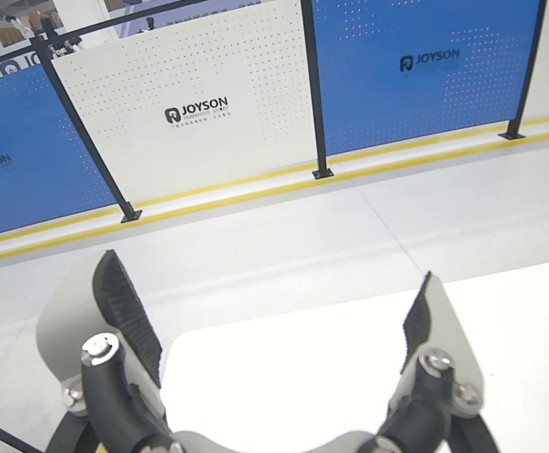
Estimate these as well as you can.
Q1. Give me the depth of point [13, 344].
[A] 1.40 m
[B] 0.39 m
[C] 0.21 m
[D] 0.74 m
A1. A

Q2. Camera-to-point [34, 380] range?
[A] 1.69 m
[B] 1.20 m
A2. B

Q3. I want to know how far point [405, 263] is from the camera.
[A] 1.35 m
[B] 2.81 m
A3. A

Q4. Point [127, 152] or point [376, 266]: which one is nearer the camera?
[A] point [376, 266]
[B] point [127, 152]
A4. A

